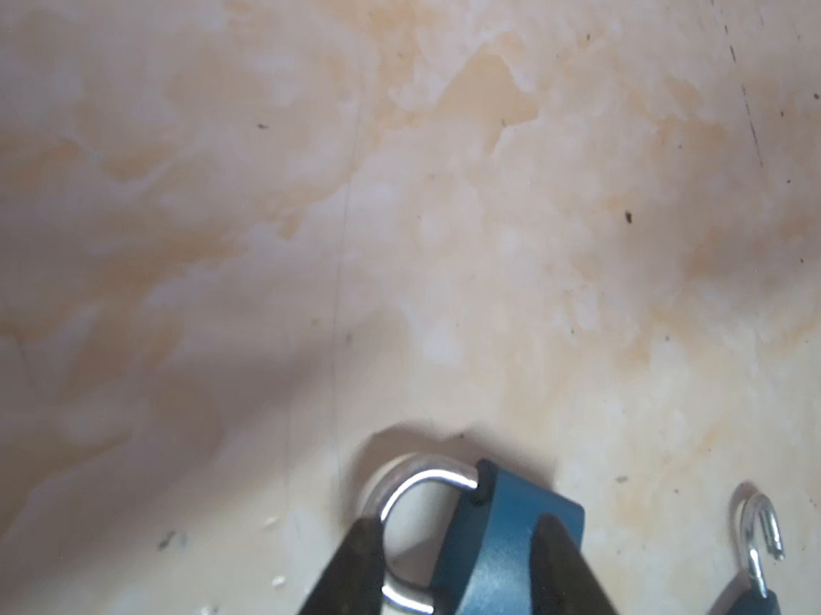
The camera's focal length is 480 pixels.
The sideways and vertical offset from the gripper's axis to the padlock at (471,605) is 0.5 cm to the right and 4.4 cm down.
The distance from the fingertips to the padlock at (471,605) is 4.7 cm.
